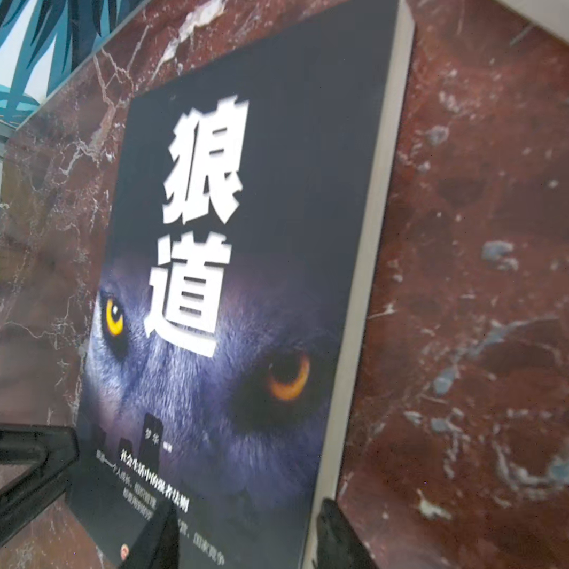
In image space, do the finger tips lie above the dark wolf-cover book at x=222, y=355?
No.

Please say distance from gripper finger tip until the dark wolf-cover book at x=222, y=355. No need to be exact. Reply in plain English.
The Euclidean distance from the gripper fingertips to the dark wolf-cover book at x=222, y=355 is 2 in.

